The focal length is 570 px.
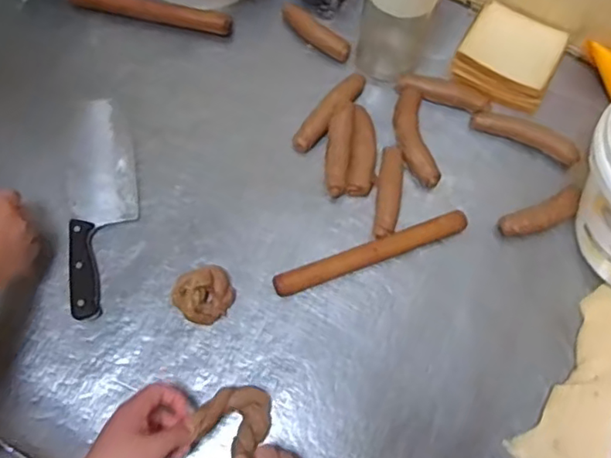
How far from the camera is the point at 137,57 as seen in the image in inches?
32.16

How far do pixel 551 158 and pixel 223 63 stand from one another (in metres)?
0.463

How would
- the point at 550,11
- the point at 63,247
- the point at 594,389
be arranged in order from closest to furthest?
the point at 594,389, the point at 63,247, the point at 550,11

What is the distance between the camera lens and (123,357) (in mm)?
641

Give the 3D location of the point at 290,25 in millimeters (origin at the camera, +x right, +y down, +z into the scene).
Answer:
(-22, -292, 821)

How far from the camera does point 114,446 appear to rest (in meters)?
0.506

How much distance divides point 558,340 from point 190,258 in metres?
0.436

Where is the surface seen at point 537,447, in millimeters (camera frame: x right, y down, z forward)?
(247, 233, 612)

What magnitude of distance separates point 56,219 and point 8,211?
0.298 ft

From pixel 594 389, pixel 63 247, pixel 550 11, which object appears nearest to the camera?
pixel 594 389

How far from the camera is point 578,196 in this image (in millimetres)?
708

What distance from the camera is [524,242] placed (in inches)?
27.24

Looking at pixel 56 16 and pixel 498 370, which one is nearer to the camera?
pixel 498 370

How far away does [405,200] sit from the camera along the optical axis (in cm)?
71.5

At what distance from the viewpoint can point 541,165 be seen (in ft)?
2.435

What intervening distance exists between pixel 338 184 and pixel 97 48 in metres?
0.407

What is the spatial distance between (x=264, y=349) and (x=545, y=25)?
22.79 inches

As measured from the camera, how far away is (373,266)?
0.684 metres

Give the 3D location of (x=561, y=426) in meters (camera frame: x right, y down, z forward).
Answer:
(0.273, 0.210, 0.609)

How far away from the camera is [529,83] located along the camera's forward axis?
75.5 cm

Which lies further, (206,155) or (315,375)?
(206,155)

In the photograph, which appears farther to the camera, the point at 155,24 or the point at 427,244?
the point at 155,24

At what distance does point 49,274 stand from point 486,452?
0.531 meters
